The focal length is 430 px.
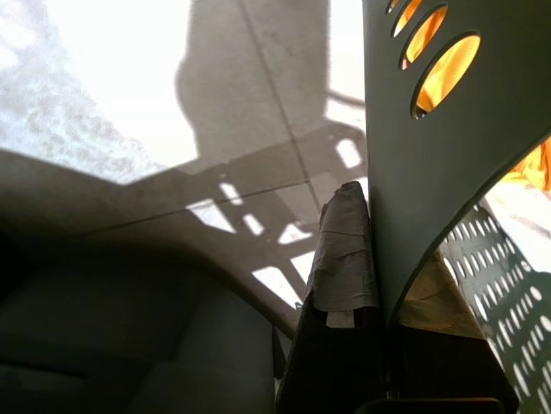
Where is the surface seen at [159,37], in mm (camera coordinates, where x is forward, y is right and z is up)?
(385, -99, 146)

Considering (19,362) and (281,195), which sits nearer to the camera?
(19,362)

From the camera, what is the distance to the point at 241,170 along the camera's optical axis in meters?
0.46

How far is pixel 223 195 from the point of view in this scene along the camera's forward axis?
487 mm

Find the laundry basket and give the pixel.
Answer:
(478, 104)

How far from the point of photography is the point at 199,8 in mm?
364

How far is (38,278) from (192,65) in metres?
0.28

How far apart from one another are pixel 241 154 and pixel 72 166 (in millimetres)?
181

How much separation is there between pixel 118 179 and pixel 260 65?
0.677 ft

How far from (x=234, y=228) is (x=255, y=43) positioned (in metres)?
0.22

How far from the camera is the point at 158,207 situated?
0.51 m

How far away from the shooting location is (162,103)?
423 millimetres

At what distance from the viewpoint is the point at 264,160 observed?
45.2 centimetres

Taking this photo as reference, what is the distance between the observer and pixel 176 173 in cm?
47.4

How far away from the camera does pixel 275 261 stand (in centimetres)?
54.8

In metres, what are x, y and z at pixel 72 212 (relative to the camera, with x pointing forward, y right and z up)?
(0.522, -0.231, -0.007)

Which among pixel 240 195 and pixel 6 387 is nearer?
pixel 6 387
